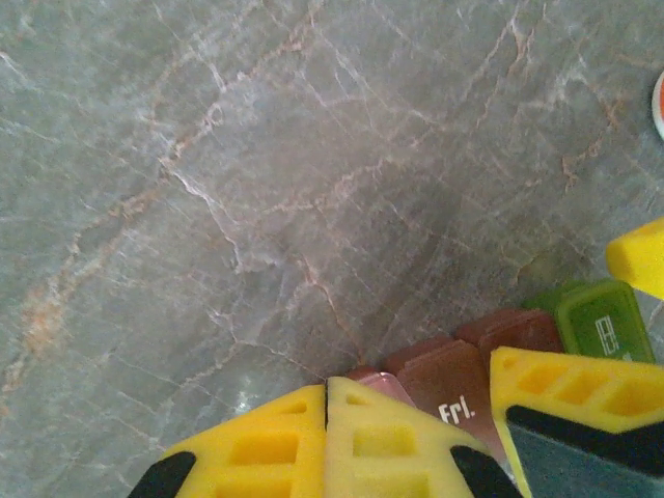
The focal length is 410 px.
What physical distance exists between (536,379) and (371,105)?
4.03 inches

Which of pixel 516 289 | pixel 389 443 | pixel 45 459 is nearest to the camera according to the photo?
pixel 389 443

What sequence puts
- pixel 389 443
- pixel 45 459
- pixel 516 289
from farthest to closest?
pixel 516 289 → pixel 45 459 → pixel 389 443

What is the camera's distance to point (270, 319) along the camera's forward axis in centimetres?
13.7

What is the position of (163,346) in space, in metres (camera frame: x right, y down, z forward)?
(-0.053, 0.031, 0.131)

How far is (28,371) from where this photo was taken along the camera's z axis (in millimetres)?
123

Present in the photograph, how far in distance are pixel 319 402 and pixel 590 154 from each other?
0.15 m

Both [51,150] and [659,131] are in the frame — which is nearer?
[51,150]

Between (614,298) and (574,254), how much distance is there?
30mm

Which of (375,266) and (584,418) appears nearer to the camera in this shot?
(584,418)

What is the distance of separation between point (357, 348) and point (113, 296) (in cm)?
8.2

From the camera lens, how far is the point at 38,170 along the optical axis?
126mm

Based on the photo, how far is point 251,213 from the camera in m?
0.14

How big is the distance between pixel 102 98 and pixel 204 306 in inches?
2.95

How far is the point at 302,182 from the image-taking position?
0.462 feet

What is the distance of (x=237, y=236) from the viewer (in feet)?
0.45

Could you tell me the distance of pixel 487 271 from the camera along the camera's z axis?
5.98 inches

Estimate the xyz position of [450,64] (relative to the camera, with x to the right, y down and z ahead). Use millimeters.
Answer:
(47, -70, 153)

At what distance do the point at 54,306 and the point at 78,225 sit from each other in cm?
2.6

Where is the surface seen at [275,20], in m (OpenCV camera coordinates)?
(-0.018, -0.080, 0.141)

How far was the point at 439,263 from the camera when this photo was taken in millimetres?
149

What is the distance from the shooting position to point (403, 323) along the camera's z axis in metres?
0.14
